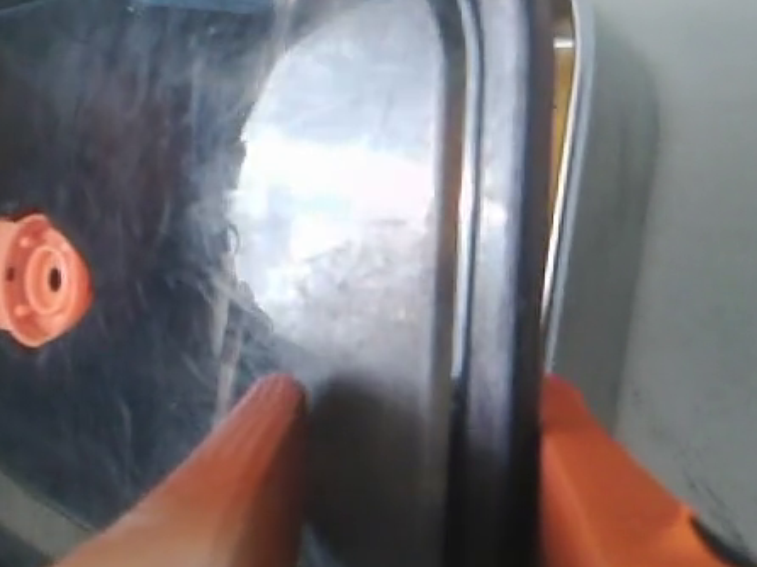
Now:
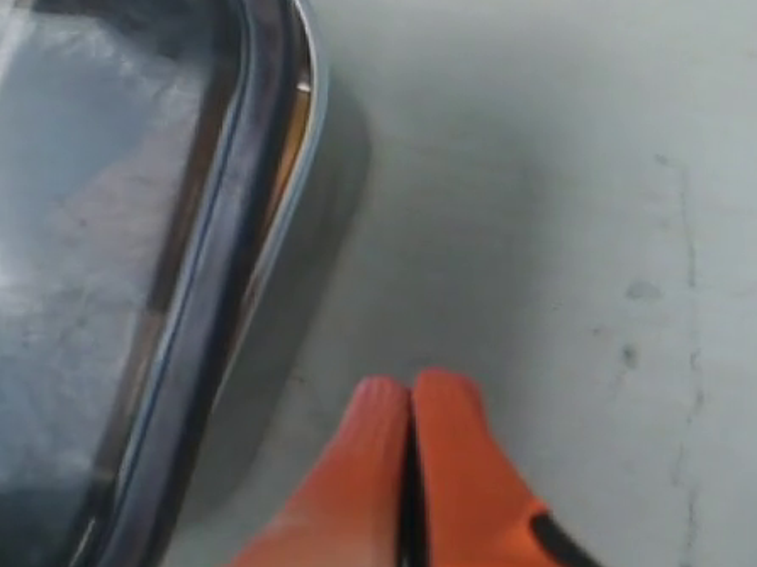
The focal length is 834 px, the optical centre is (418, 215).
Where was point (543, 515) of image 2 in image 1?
on the gripper
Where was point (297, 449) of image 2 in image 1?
hidden
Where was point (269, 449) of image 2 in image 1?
hidden
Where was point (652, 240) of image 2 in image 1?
out of view
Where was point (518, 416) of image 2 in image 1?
out of view
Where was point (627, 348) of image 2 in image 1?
out of view
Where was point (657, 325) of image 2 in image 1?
out of view
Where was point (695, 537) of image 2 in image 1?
out of view
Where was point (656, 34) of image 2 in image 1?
out of view
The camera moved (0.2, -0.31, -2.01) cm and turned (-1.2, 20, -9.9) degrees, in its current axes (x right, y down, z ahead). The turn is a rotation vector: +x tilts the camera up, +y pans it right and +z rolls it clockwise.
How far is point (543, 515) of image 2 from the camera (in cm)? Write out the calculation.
Match in image 1: it moves with the camera, so can't triangulate
Depth ≈ 8.2 cm
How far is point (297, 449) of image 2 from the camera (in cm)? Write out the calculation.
Match in image 1: hidden, so can't triangulate
Depth ≈ 21.5 cm
